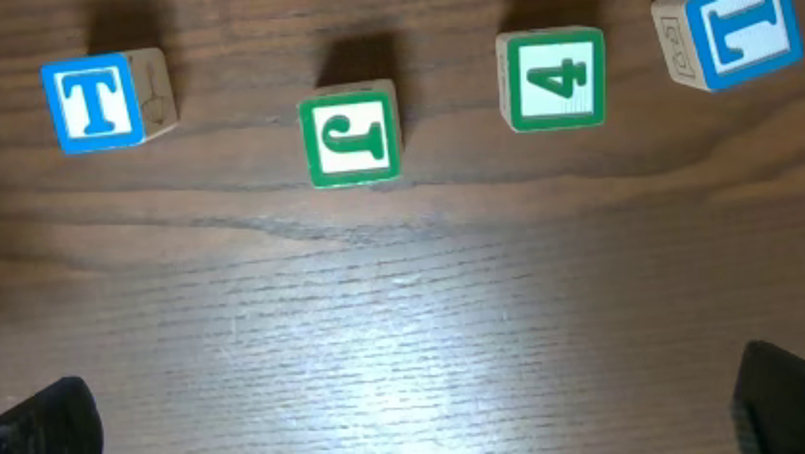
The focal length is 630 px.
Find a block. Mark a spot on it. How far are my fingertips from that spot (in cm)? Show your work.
Where the fingertips would meet: at (396, 415), depth ~ 9.5 cm
Block: at (106, 91), depth ~ 20.3 cm
Forward = object depth - fingertip depth = 20.3 - 9.5 = 10.8 cm
Right of the fingertips ~ -9.5 cm
Down from the fingertips ~ -6.6 cm
Straight-line distance = sqrt(forward**2 + right**2 + down**2) = sqrt(10.8**2 + (-9.5)**2 + (-6.6)**2) = 15.8 cm
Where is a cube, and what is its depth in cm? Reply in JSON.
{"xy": [725, 22], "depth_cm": 18.9}
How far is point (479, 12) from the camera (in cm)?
22.1
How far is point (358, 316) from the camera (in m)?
0.255
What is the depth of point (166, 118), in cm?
22.6
